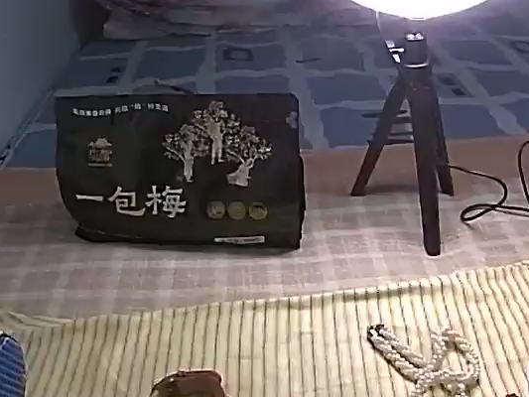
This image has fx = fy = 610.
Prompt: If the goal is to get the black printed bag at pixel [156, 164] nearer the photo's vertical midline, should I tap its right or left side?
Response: Left

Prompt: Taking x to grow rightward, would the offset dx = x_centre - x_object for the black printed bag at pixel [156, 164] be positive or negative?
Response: Positive

